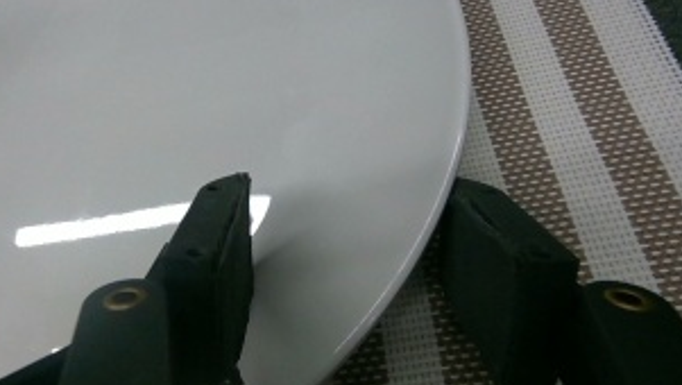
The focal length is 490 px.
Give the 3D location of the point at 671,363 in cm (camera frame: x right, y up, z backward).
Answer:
(3.6, -1.9, -5.7)

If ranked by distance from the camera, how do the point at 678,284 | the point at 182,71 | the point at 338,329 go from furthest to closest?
1. the point at 182,71
2. the point at 678,284
3. the point at 338,329

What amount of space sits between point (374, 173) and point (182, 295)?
0.043 metres

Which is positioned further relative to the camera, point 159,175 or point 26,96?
point 26,96

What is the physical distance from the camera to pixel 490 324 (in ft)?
0.249

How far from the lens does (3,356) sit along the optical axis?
96 mm

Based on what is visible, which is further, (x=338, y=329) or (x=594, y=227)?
(x=594, y=227)

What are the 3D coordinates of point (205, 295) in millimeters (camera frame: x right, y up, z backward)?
(-19, -14, -67)

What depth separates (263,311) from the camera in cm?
8.7

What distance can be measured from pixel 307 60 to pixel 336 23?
0.040ft

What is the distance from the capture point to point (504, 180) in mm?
120

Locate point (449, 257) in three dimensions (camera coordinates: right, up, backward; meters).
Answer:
(0.019, -0.011, -0.087)

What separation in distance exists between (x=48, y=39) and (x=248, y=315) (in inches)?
5.26

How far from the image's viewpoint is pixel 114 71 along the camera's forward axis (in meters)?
0.146

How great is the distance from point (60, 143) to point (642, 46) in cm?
15.8

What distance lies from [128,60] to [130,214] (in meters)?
0.061

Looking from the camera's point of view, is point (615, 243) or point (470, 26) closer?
point (615, 243)

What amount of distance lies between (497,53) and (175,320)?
11.0cm

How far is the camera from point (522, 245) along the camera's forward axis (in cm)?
7.0

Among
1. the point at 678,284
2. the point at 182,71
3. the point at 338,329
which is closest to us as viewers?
the point at 338,329

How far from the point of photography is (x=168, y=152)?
4.74 inches

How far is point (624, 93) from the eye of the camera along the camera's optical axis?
0.125 m

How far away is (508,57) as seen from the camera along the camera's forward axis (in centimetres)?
13.5
